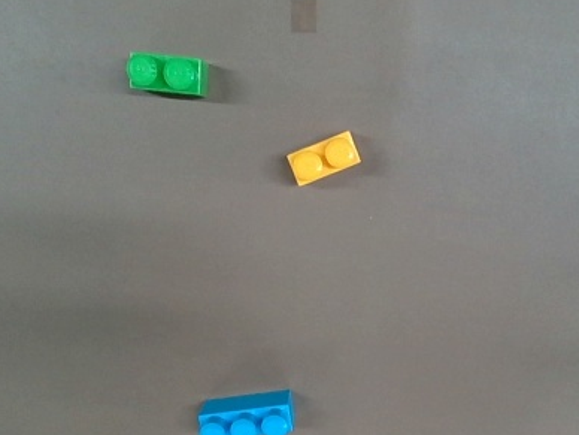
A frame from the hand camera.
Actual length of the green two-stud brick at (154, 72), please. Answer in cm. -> 6.9 cm
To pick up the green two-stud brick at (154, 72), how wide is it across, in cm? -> 3.2 cm
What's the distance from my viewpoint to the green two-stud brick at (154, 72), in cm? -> 50.0 cm
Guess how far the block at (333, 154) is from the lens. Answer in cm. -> 52.5 cm
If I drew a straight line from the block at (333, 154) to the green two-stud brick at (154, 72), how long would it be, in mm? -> 171 mm
